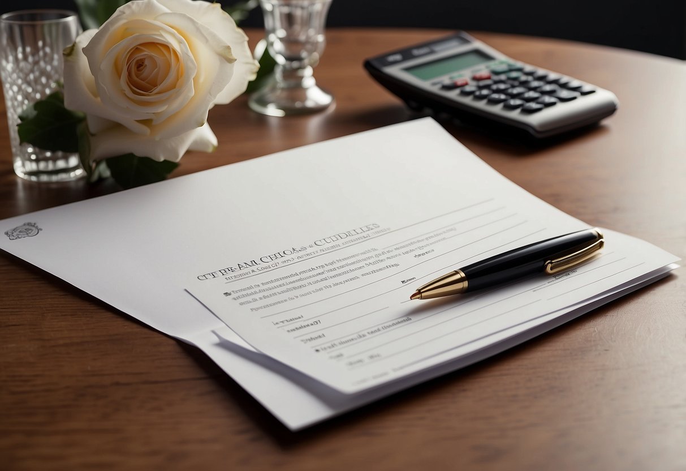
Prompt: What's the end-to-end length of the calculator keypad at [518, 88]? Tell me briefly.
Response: Approximately 100 mm.

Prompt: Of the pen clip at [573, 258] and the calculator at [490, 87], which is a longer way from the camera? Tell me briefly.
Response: That would be the calculator.

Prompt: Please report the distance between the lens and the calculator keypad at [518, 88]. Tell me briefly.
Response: The camera is 680 mm from the calculator keypad at [518, 88].

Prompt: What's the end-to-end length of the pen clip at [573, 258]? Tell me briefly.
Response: My estimate is 31 mm.

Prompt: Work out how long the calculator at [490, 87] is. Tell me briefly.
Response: 163 mm.

